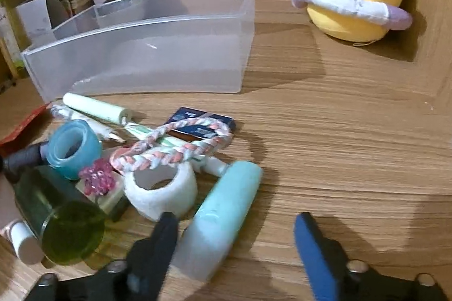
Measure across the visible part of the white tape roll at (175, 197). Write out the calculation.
Physical span ~ 3.7 cm
Edges: (127, 198), (197, 187)
Span in the image = sqrt((197 - 127)**2 + (198 - 187)**2) = 71 px
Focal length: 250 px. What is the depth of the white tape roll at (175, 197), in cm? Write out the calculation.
Depth = focal length * physical span / span in the image = 250 * 3.7 / 71 = 13.0 cm
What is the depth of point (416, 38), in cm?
23.3
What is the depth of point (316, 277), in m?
0.08
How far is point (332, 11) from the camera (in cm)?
21.8
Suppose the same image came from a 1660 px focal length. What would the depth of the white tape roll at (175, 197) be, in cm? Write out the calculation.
Depth = focal length * physical span / span in the image = 1660 * 3.7 / 71 = 86.5 cm
